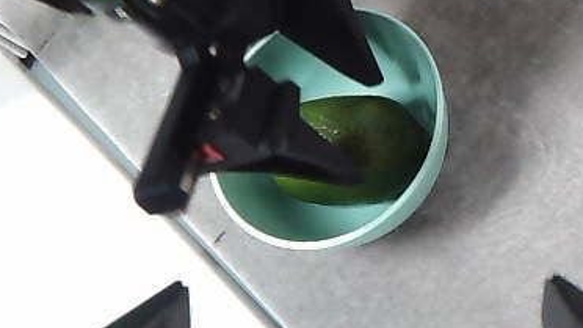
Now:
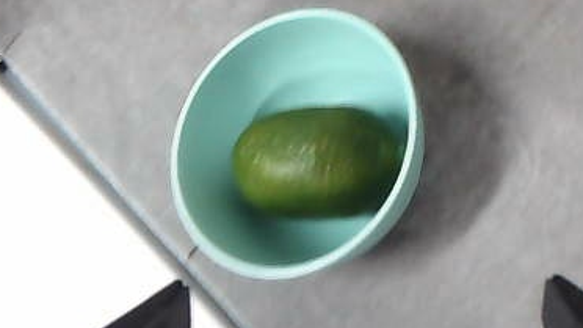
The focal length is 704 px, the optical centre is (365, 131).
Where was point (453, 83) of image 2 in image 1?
[474, 81]
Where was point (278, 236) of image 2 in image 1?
[304, 216]
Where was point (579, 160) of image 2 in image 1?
out of view
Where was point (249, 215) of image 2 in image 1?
[278, 196]
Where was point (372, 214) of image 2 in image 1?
[395, 198]
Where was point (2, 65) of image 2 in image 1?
[29, 59]
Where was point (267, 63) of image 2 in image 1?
[298, 57]
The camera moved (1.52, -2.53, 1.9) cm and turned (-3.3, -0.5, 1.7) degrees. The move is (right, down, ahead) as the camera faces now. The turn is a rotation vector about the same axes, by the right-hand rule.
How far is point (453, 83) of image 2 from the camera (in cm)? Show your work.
Same point in image 1: (474, 81)
Lens distortion: small
Corrected for the turn = (474, 81) rotated by (3.3, 0.5, -1.7) degrees = (479, 37)
Shift in y = 37 - 83 = -46 px
Pixels from centre = 37 - 131 = -94 px
Depth = (focal length * move down - pixels from centre * move ahead) / shift = (704 * (-2.53) - (-94) * 1.9) / (-46) = (-1781.12 - (-178.6)) / (-46) = -1602.52 / (-46) = 34.8 cm
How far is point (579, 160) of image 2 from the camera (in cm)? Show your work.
Same point in image 1: out of view, so can't triangulate
Depth: about 30.8 cm
